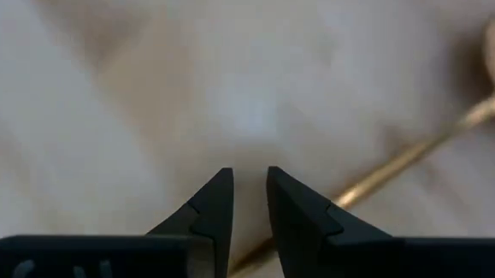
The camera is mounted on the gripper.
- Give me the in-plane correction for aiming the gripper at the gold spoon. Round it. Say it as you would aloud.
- eight centimetres to the right and three centimetres up
